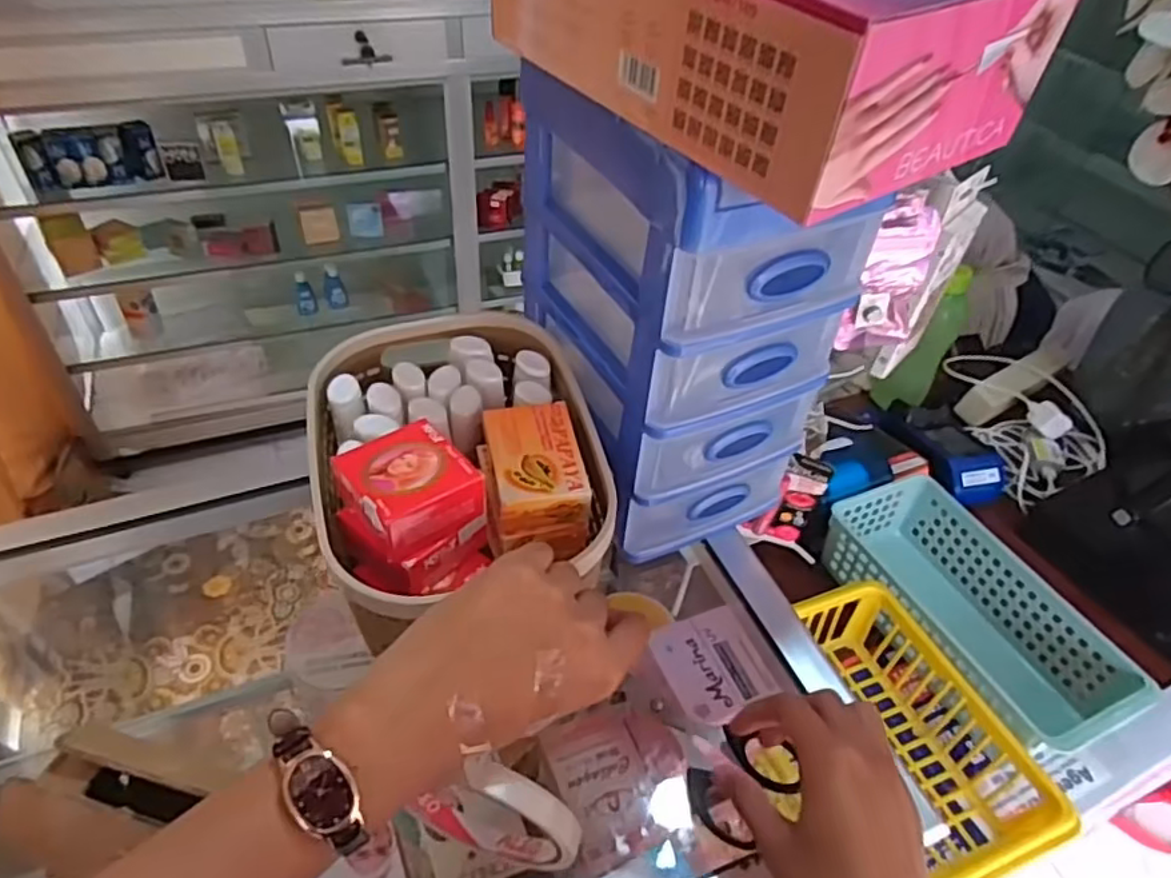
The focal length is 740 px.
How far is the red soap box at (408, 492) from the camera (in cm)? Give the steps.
Endpoints: (346, 531), (480, 472)
Physical size: about 7.7 cm
Apparent size = sqrt((480 - 346)^2 + (531 - 472)^2) = 146 px
Distance = focal length * physical size / apparent size = 740 * 7.7 / 146 = 39.0 cm
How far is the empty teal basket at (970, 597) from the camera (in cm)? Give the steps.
Endpoints: (846, 498), (1108, 733)
Physical size: about 35.2 cm
Apparent size = sqrt((1108 - 846)^2 + (733 - 498)^2) = 352 px
Distance = focal length * physical size / apparent size = 740 * 35.2 / 352 = 74.0 cm
